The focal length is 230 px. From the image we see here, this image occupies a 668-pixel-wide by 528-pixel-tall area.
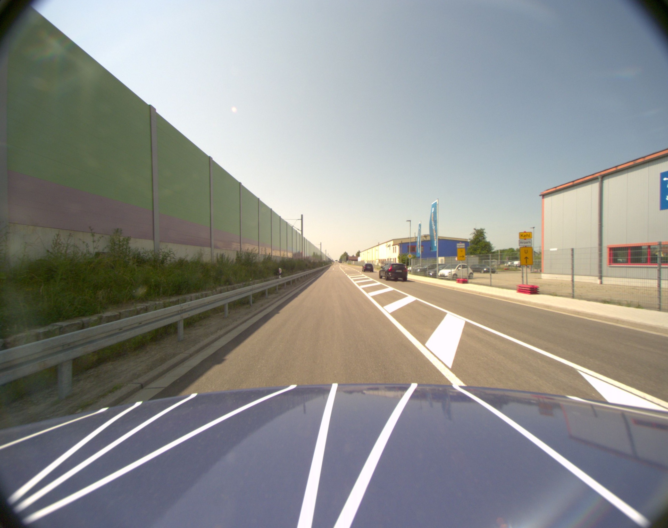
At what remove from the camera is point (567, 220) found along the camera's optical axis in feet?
59.7

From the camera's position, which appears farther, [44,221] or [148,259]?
[148,259]

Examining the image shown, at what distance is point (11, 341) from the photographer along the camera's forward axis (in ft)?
11.2

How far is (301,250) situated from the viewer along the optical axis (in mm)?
41691

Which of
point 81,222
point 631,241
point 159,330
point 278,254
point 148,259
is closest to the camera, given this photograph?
point 159,330

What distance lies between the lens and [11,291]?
13.1 feet

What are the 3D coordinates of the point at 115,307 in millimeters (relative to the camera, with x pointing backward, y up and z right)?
(-5315, -920, -4982)

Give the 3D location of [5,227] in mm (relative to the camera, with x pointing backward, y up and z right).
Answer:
(-4468, 749, -6279)

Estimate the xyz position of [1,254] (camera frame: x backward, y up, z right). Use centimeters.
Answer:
(-438, 23, -623)

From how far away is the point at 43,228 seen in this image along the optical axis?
16.5 ft

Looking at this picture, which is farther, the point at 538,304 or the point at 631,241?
the point at 631,241

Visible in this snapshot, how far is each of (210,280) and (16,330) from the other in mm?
6134

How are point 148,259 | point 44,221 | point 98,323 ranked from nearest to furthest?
1. point 98,323
2. point 44,221
3. point 148,259

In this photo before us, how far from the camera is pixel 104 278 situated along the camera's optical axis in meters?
5.66

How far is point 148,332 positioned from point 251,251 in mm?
13412

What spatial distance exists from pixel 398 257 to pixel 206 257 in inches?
2070

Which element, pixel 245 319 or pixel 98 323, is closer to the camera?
pixel 98 323

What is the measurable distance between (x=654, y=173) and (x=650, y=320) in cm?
1326

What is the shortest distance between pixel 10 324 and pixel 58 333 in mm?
541

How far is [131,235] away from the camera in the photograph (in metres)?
7.20

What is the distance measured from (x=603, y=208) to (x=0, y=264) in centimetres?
2698

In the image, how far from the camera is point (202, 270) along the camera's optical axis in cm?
899

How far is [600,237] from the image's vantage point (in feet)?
52.0
